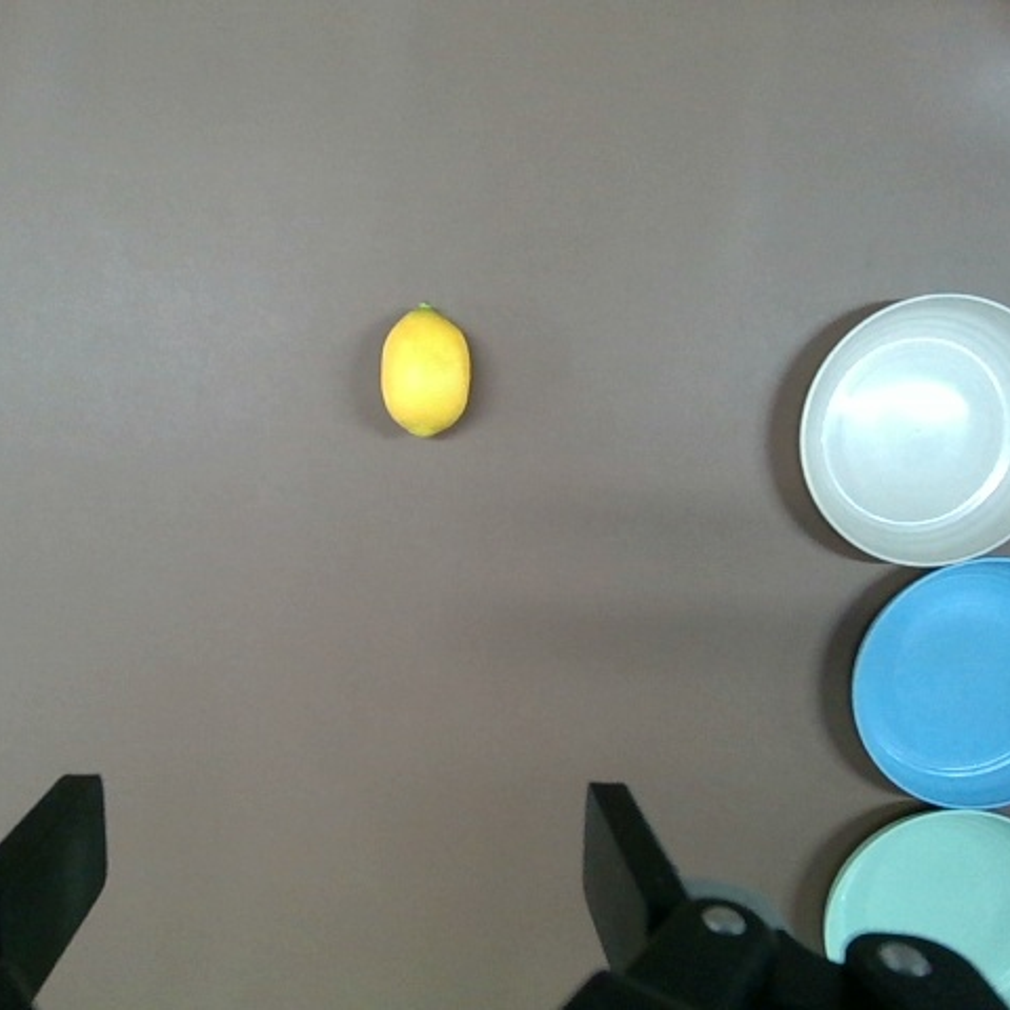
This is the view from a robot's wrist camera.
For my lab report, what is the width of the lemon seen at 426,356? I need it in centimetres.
6.0 centimetres
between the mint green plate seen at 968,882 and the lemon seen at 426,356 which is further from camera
The mint green plate
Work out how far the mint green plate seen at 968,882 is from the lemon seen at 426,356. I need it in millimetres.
601 millimetres
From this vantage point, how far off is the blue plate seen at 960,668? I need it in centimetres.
62.7 centimetres
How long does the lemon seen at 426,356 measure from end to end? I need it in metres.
0.090 metres
